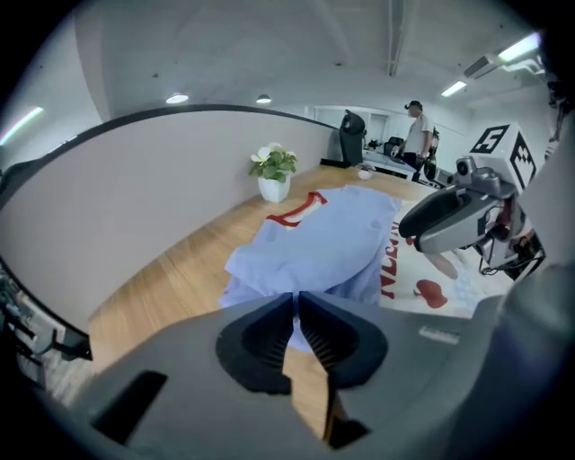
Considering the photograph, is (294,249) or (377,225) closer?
(294,249)

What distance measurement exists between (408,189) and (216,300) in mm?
777

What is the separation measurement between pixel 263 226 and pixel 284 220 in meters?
0.046

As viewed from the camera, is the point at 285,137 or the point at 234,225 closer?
the point at 234,225

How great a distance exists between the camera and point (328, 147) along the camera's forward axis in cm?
83.4

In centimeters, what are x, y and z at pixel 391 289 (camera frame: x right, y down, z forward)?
(13.5, 8.6, 15.2)

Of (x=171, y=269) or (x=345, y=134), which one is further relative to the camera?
(x=345, y=134)

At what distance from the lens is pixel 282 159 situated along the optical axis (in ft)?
1.012

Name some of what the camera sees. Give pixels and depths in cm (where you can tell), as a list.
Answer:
- blue cloth (314, 248): 21.0 cm
- person (419, 131)

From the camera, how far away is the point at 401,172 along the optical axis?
3.779 feet

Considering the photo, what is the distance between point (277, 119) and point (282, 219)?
1.103ft

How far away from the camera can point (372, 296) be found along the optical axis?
146 mm

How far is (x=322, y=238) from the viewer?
0.234m

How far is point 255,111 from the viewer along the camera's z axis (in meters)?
0.285

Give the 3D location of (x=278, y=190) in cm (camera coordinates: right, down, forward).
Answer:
(-3.5, -9.4, 34.0)

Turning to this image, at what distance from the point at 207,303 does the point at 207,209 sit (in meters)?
0.207

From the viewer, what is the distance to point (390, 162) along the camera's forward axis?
126.5 centimetres

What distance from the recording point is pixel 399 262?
18.6 centimetres
